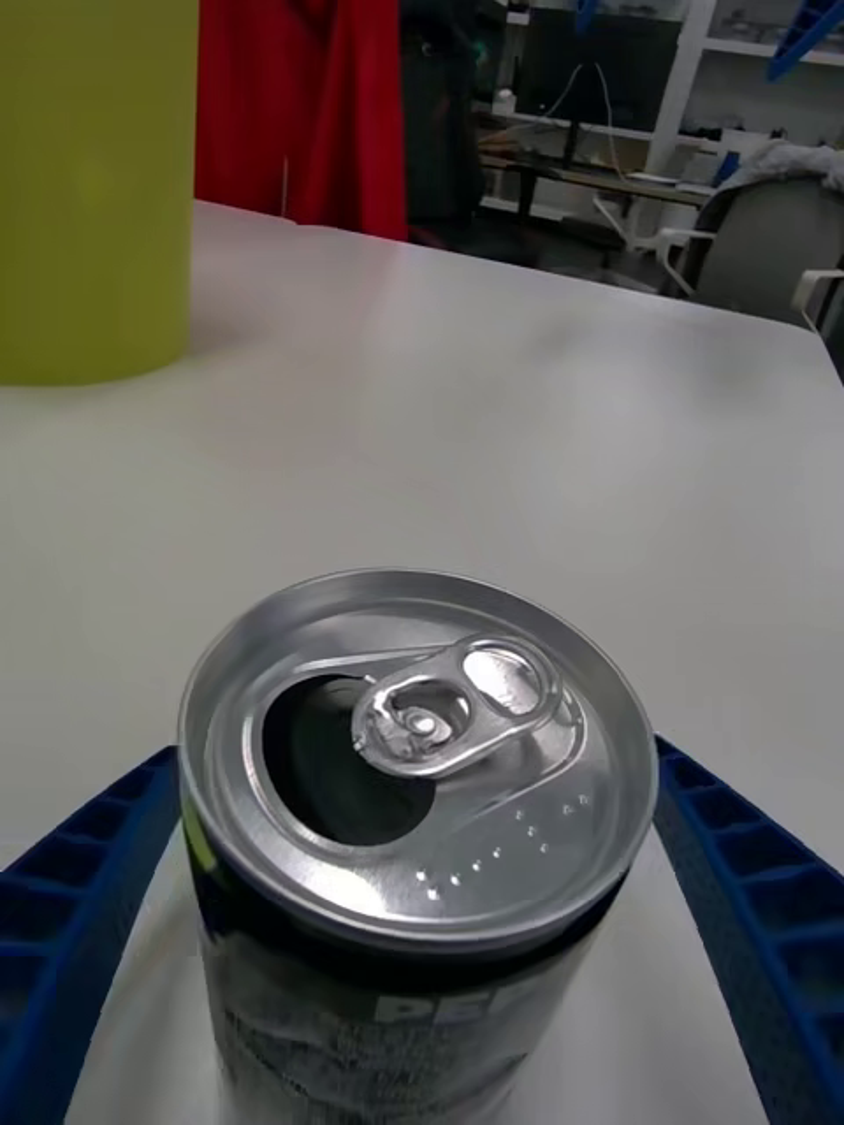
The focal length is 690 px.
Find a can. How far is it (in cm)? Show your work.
Location: (394, 846)
Endpoints: (189, 847), (637, 847)
Size in pixels = 637 - 189 = 448 px
Actual size: about 4.5 cm
Distance = focal length * actual size / size in pixels = 690 * 4.5 / 448 = 6.9 cm
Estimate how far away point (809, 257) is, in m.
2.098
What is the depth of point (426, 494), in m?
0.333
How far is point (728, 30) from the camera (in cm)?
348.3
